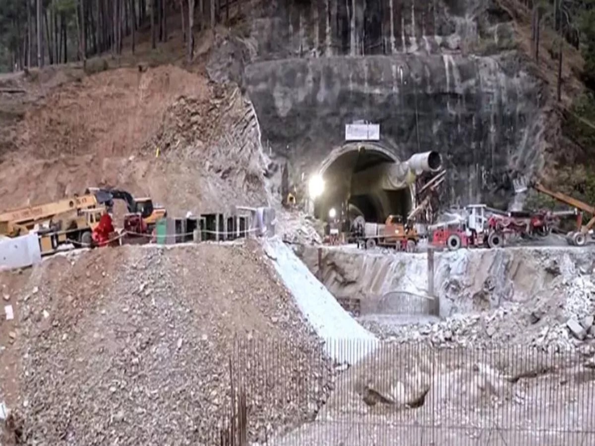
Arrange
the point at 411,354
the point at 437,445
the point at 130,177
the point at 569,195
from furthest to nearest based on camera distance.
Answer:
the point at 569,195 → the point at 130,177 → the point at 411,354 → the point at 437,445

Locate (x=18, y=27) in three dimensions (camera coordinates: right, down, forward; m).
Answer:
(-16.91, -11.84, 46.16)

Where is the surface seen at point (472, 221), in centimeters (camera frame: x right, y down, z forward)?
(694, -7, 3028)

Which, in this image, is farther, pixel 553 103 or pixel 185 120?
pixel 553 103

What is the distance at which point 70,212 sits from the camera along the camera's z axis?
21.7m

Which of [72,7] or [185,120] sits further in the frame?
[72,7]

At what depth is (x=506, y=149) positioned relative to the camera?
3666 cm

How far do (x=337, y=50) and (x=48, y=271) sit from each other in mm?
28066

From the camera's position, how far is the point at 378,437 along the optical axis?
1556 cm

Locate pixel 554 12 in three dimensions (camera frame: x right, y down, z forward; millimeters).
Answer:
(14635, -12010, 43406)

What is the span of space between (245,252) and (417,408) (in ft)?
21.7

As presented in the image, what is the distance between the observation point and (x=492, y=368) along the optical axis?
18.5 meters

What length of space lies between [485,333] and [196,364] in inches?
392

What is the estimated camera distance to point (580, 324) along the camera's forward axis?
69.4ft

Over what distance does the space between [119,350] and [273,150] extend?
1977 centimetres

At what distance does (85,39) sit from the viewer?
4475 cm

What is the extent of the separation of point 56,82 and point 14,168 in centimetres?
568

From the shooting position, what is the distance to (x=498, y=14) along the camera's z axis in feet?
142

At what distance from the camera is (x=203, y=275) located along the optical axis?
1909 centimetres

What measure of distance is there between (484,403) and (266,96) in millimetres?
21552

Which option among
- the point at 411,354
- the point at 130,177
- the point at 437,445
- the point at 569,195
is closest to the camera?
the point at 437,445

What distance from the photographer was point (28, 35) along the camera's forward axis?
44688 mm

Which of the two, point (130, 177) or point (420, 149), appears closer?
point (130, 177)
